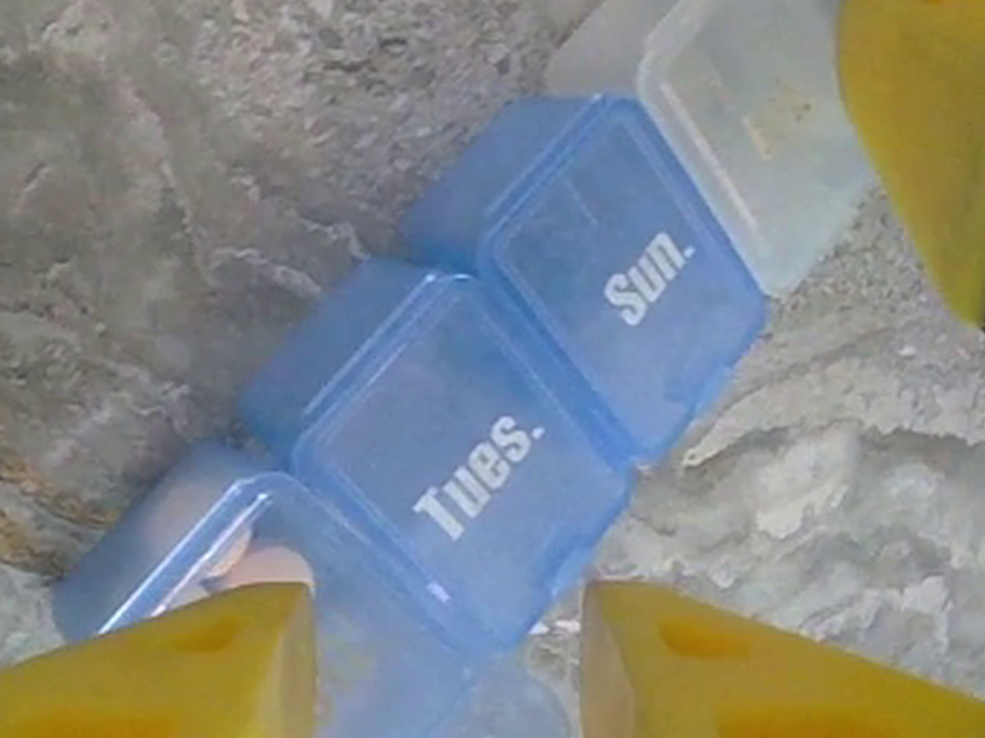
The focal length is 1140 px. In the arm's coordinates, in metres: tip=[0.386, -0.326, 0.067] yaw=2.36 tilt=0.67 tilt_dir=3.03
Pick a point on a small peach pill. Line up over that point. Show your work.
Small peach pill: pixel (253, 557)
Spot straight below the gripper: (319, 557)
Error right in the image ~ -0.007 m
Error up in the image ~ 0.001 m
Image right, in the arm's axes = (cos(yaw), sin(yaw)) = (cos(2.36), sin(2.36)) = (-0.710, 0.704)
Image up, in the arm's axes = (-sin(yaw), cos(yaw)) = (-0.704, -0.710)
Move = error right * image right + error up * image up = -0.007 * (-0.710, 0.704) + 0.001 * (-0.704, -0.710) = (0.004, -0.006) m
Target = tip + move = (0.386, -0.326) + (0.004, -0.006) = (0.390, -0.332) m
Length of the move = sqrt(0.004**2 + (-0.006)**2) = 0.007 m
Lined up before the move (within 0.02 m)? 0.007 < 0.02, so yes
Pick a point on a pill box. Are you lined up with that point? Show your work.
Pill box: pixel (502, 389)
Spot straight below the gripper: (319, 557)
Error right in the image ~ 0.022 m
Error up in the image ~ 0.015 m
Image right, in the arm's axes = (cos(yaw), sin(yaw)) = (cos(2.36), sin(2.36)) = (-0.710, 0.704)
Image up, in the arm's axes = (-sin(yaw), cos(yaw)) = (-0.704, -0.710)
Move = error right * image right + error up * image up = 0.022 * (-0.710, 0.704) + 0.015 * (-0.704, -0.710) = (-0.026, 0.005) m
Target = tip + move = (0.386, -0.326) + (-0.026, 0.005) = (0.360, -0.321) m
Length of the move = sqrt((-0.026)**2 + 0.005**2) = 0.026 m
Lined up (within 0.02 m)? 0.026 >= 0.02, so no
